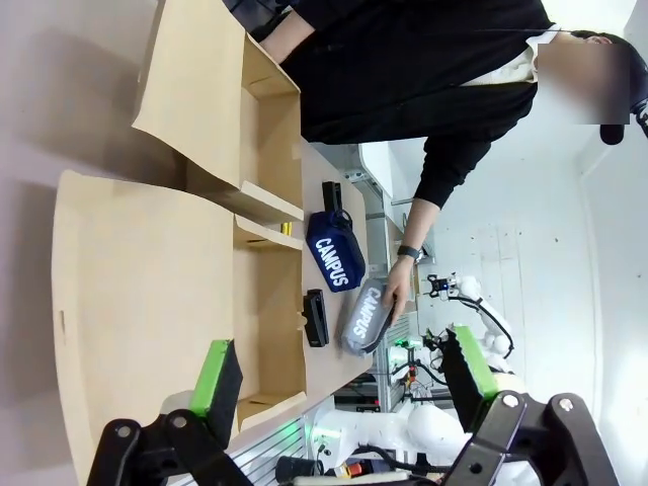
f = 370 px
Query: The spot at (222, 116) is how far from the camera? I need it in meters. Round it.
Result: Estimated at 0.38 m.
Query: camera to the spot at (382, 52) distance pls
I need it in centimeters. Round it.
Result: I'd say 65 cm.
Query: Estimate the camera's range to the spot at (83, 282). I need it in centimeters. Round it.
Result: I'd estimate 23 cm.
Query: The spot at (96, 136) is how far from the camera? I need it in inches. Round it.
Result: Somewhere near 13 in.
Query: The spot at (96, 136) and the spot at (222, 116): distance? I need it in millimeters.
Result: Around 141 mm.
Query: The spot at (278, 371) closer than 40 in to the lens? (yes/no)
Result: yes
